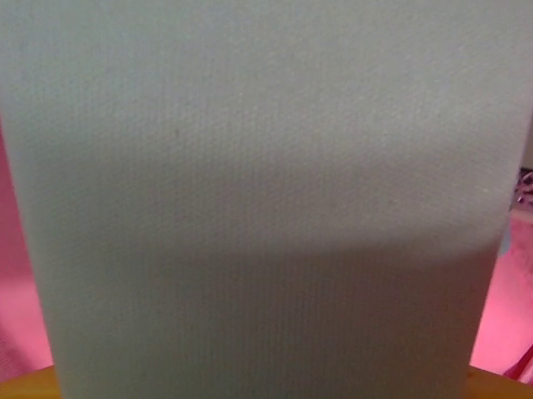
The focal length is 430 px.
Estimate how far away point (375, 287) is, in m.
0.05
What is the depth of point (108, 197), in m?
0.04
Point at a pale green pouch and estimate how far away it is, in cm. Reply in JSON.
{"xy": [268, 214], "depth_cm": 4.5}
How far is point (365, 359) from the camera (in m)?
0.05
